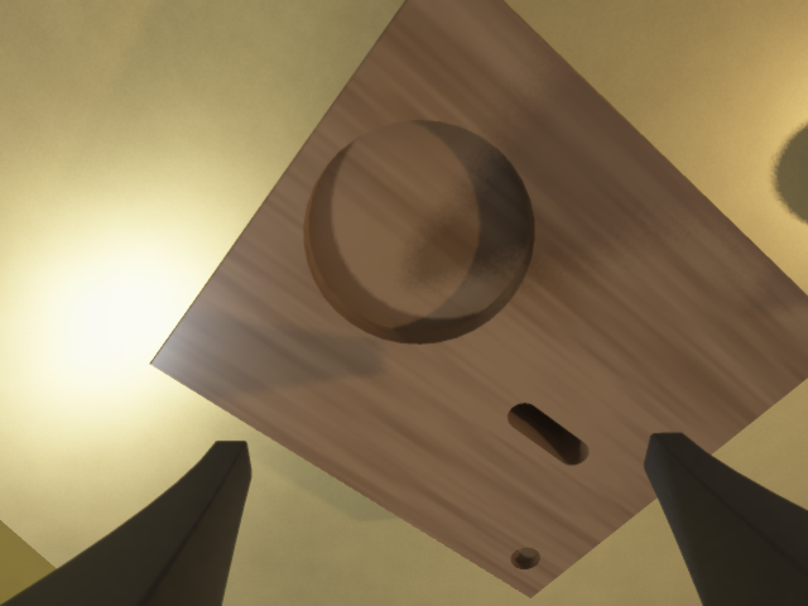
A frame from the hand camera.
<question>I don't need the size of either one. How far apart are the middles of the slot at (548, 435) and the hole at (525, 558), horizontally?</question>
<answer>4.6 centimeters</answer>
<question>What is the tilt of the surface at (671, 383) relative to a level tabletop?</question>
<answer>0 degrees</answer>
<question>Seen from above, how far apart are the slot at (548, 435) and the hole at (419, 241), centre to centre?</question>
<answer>6.7 centimeters</answer>
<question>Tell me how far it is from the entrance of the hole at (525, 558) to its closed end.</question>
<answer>0.3 centimeters</answer>
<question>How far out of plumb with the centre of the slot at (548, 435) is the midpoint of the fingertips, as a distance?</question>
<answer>3.8 centimeters</answer>
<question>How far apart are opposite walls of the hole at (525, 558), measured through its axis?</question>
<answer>0.9 centimeters</answer>
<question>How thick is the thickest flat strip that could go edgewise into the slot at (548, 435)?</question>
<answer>0.9 centimeters</answer>
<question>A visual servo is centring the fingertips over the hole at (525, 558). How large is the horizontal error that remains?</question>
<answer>7.4 centimeters</answer>
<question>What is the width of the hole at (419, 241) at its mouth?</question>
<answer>5.5 centimeters</answer>
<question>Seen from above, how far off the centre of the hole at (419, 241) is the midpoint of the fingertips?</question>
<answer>3.4 centimeters</answer>
